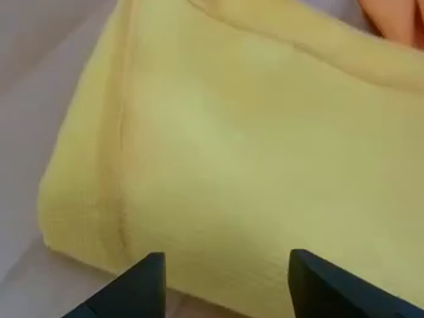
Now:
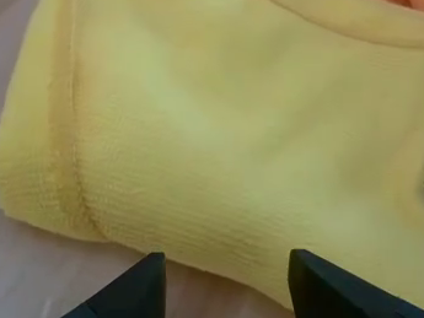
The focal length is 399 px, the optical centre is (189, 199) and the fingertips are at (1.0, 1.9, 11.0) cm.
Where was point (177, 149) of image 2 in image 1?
[211, 190]
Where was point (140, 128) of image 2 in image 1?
[178, 169]
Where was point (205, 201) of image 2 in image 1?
[235, 243]
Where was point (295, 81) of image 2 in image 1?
[325, 126]
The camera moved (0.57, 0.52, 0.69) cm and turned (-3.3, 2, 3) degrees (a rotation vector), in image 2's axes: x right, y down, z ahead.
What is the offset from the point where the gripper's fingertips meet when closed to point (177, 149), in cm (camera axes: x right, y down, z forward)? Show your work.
Match in image 1: (211, 190)
Lens distortion: small
With the camera's turn undone = (211, 190) rotated by (3.3, -2, -3) degrees = (196, 166)
Parallax in x = 196 - 177 = 19 px
Pixels from centre = 196 - 189 = 7 px
Depth = (focal length * move right - pixels from centre * move ahead) / parallax = (399 * 0.57 - 7 * 0.69) / 19 = (227.43 - 4.83) / 19 = 222.6 / 19 = 11.7 cm
Right of the camera = (x - centre x) * depth / focal length = (177 - 189) * 11.7 / 399 = -0.4 cm
Down from the camera = (y - centre y) * depth / focal length = (149 - 199) * 11.7 / 399 = -1.5 cm
Offset = (right, down, depth) - fingertips = (-0.4, -1.5, 11.7) - (1.0, 1.9, 11.0) = (-1.4, -3.4, 0.7) cm
If I closed now, would that point be between the fingertips? no
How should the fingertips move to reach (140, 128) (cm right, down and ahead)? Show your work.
Match in image 1: (178, 169)
Lens distortion: small
With the camera's turn undone = (178, 169) rotated by (3.3, -2, -3) degrees = (162, 147)
Parallax in x = 162 - 140 = 22 px
Pixels from centre = 162 - 189 = -27 px
Depth = (focal length * move right - pixels from centre * move ahead) / parallax = (399 * 0.57 - (-27) * 0.69) / 22 = (227.43 - (-18.63)) / 22 = 246.06 / 22 = 11.2 cm
Right of the camera = (x - centre x) * depth / focal length = (140 - 189) * 11.2 / 399 = -1.4 cm
Down from the camera = (y - centre y) * depth / focal length = (128 - 199) * 11.2 / 399 = -2.0 cm
Offset = (right, down, depth) - fingertips = (-1.4, -2.0, 11.2) - (1.0, 1.9, 11.0) = (-2.4, -3.9, 0.2) cm
If I closed now, would that point be between the fingertips? no
